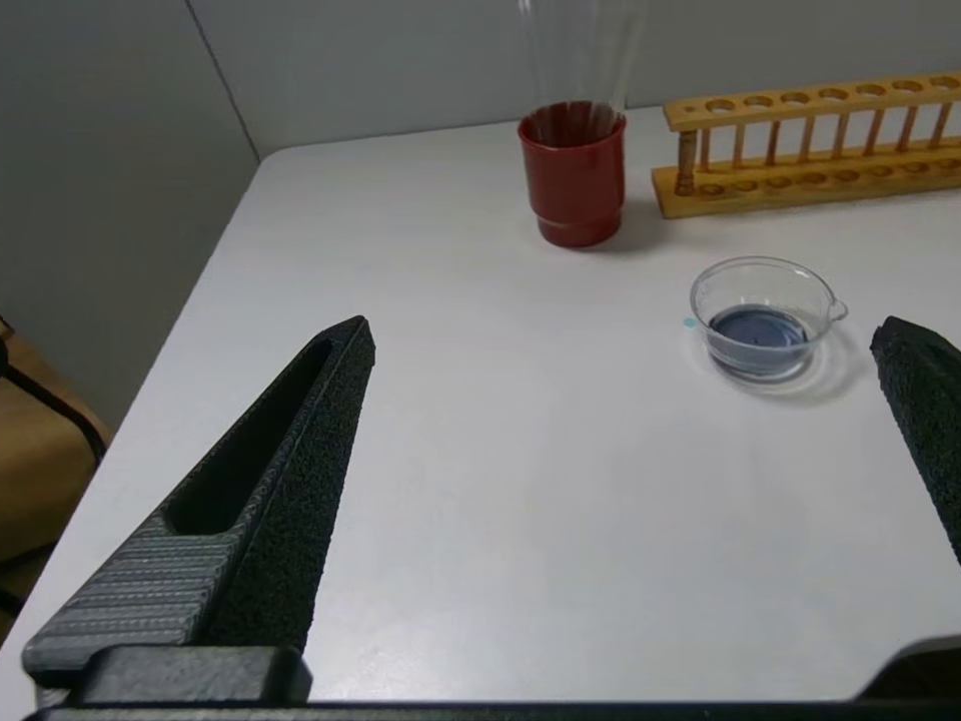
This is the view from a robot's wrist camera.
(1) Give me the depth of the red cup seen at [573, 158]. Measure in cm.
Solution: 46.4 centimetres
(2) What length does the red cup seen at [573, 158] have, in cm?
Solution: 11.2 centimetres
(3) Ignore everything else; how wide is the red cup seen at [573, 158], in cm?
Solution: 7.3 centimetres
